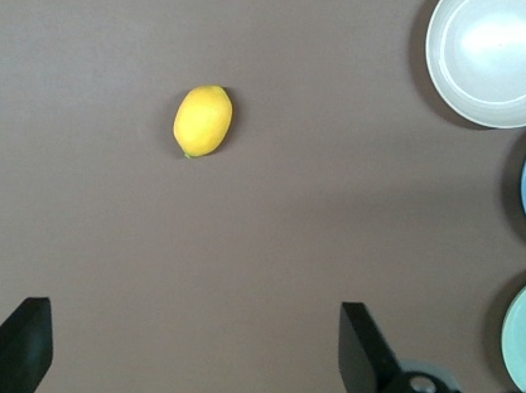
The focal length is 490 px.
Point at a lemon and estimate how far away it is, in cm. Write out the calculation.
Location: (202, 122)
Opposite edges: (203, 86), (203, 154)
Size in the image = 154 − 86 = 68 px
Actual size ≈ 7.9 cm
Distance = focal length × actual size ÷ size in the image = 490 × 7.9 ÷ 68 = 56.9 cm
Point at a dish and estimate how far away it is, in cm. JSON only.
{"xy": [510, 40], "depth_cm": 58.6}
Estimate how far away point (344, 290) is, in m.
0.630
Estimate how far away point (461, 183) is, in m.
0.613
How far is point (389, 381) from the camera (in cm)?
11.3
